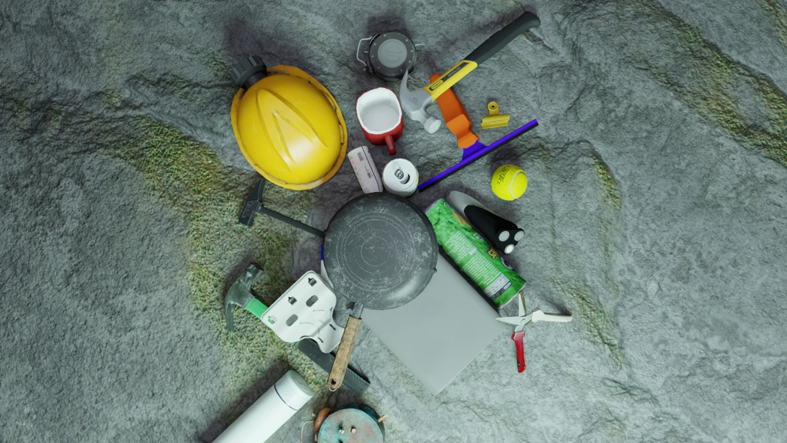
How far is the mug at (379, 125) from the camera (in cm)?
104.2
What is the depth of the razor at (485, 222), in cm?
104.8
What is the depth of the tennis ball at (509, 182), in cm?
104.1
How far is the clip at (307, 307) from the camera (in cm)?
102.5
